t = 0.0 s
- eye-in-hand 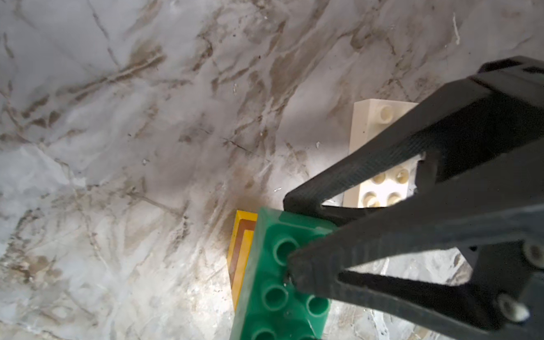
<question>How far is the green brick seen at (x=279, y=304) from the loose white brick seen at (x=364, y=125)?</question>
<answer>About 111 mm apart.</answer>
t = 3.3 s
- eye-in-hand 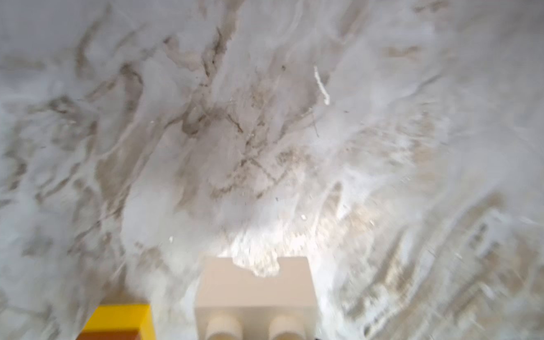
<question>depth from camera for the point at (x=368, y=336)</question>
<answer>182 mm from the camera.</answer>
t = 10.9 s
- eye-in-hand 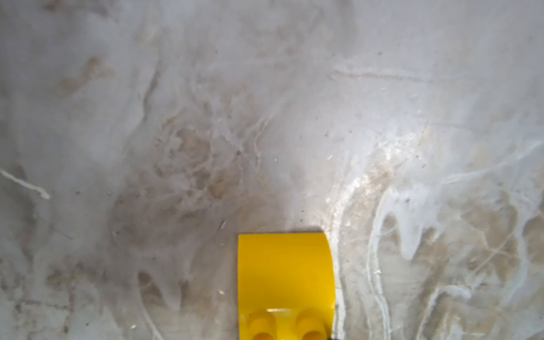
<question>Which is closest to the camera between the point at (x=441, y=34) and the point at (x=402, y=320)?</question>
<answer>The point at (x=441, y=34), I think.</answer>
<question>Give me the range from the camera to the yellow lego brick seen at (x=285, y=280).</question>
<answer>That's 88 mm.</answer>
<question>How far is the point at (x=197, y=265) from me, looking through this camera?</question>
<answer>Looks like 102 mm.</answer>
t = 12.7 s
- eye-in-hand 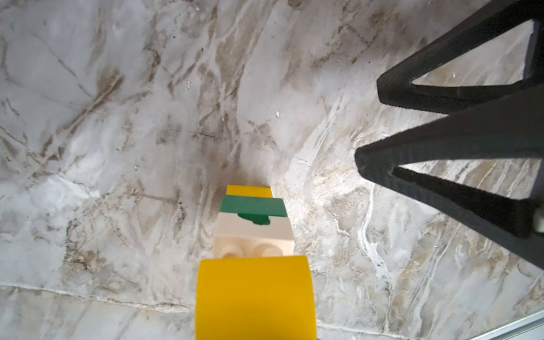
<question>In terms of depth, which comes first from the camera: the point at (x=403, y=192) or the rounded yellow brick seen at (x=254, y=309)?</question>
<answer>Closer: the rounded yellow brick seen at (x=254, y=309)</answer>
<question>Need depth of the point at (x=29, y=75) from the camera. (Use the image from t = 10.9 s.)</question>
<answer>About 80 mm.</answer>
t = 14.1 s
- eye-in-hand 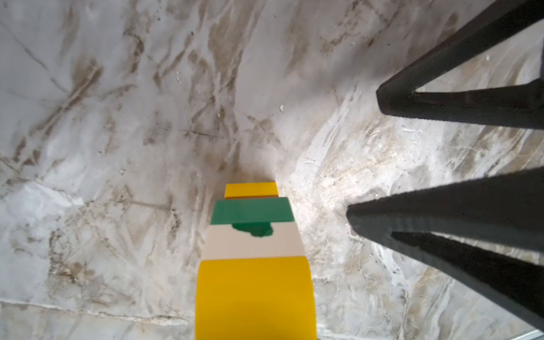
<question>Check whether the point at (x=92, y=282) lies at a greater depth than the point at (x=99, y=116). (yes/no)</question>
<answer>Yes.</answer>
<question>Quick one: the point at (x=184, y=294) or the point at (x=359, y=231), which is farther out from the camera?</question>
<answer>The point at (x=184, y=294) is the more distant one.</answer>
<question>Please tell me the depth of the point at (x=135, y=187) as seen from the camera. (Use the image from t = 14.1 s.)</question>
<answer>171 mm from the camera.</answer>
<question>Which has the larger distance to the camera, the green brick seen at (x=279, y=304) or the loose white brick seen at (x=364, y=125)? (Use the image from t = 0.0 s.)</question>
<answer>That's the loose white brick.</answer>
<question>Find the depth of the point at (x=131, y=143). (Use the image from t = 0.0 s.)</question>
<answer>Depth: 154 mm.</answer>
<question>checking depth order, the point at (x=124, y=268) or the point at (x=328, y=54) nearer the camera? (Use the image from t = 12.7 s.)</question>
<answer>The point at (x=328, y=54) is closer to the camera.</answer>
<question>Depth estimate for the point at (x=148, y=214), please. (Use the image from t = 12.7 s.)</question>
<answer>I'd estimate 200 mm.</answer>
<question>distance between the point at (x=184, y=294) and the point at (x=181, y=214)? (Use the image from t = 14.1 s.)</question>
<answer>I get 64 mm.</answer>
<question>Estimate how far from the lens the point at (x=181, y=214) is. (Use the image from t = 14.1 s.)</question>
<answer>The point at (x=181, y=214) sits about 180 mm away.</answer>
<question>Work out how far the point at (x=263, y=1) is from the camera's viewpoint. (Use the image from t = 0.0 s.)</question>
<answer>163 mm, roughly.</answer>
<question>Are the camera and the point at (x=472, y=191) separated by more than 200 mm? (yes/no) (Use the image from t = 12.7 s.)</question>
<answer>No.</answer>
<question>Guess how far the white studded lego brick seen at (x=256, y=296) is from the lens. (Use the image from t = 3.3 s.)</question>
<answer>Around 69 mm.</answer>
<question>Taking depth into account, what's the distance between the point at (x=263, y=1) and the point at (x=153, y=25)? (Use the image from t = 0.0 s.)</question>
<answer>61 mm or so.</answer>
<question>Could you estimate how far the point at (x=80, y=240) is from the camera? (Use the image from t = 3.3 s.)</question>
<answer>Close to 147 mm.</answer>
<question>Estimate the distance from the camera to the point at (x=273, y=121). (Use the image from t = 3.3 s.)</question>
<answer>About 143 mm.</answer>
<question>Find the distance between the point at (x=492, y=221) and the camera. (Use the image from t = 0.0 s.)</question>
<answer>Around 66 mm.</answer>
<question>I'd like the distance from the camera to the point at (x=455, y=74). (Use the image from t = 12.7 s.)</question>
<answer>191 mm, roughly.</answer>
